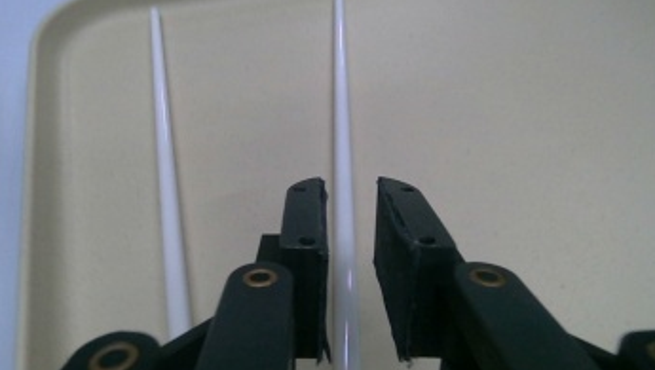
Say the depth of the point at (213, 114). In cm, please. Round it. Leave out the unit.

16

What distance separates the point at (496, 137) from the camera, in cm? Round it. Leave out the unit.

17

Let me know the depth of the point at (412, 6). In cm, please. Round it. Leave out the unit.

21

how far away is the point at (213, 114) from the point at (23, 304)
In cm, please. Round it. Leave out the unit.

9

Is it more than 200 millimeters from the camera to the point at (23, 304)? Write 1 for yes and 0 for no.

0

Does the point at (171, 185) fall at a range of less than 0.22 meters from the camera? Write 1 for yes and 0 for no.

1

